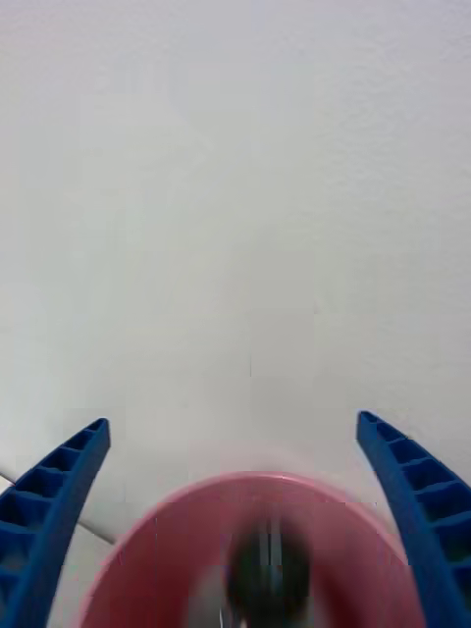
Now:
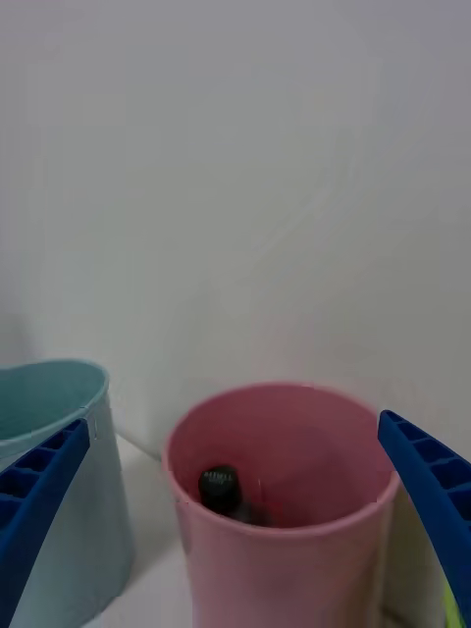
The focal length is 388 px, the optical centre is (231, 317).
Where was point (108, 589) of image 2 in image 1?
out of view
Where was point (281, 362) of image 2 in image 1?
[232, 436]
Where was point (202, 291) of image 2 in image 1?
[111, 341]
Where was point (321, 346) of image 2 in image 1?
[288, 422]
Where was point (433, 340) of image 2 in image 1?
[457, 427]
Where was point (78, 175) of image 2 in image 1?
out of view
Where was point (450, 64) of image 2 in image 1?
out of view
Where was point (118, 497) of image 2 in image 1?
out of view
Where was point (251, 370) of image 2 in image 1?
[192, 441]
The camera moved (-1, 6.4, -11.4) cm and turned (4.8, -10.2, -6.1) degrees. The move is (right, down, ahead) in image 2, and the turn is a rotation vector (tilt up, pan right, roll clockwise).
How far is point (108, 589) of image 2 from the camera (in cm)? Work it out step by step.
Match in image 1: out of view, so can't triangulate
Estimated depth ≈ 38.7 cm
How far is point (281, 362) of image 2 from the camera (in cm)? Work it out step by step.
Match in image 1: (232, 436)
Lens distortion: small
Without the rotation = (232, 436) rotated by (-4.8, 10.2, 6.1) degrees = (288, 478)
Parallax in y = 478 - 362 = 116 px
Pixels from centre = 478 - 317 = 161 px
Depth = (focal length × move down - pixels from centre × move ahead) / parallax = (388 × 6.4 - 161 × (-11.4)) / 116 = (2483.2 - (-1835.4)) / 116 = 4318.6 / 116 = 37.2 cm
